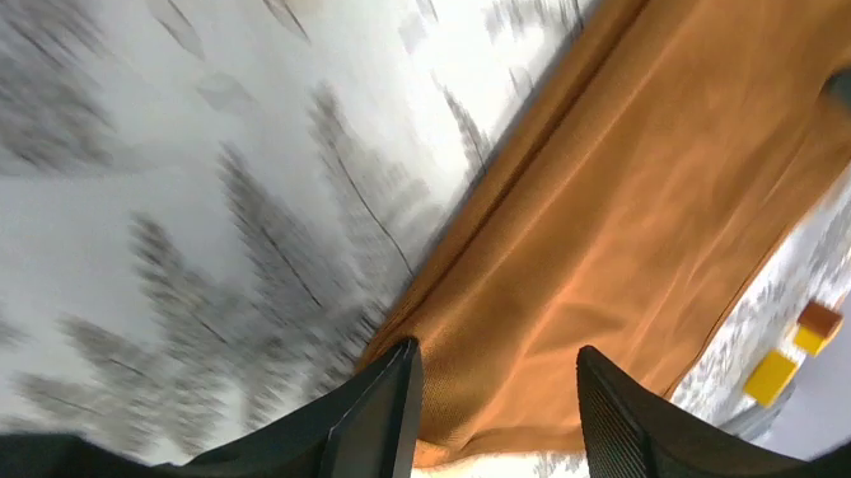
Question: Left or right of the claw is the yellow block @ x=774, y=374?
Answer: right

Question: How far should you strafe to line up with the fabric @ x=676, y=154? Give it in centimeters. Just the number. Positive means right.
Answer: 6.3

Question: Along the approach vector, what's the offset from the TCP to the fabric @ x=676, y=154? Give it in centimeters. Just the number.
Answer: 7.5

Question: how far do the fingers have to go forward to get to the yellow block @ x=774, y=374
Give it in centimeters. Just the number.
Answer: 18.0

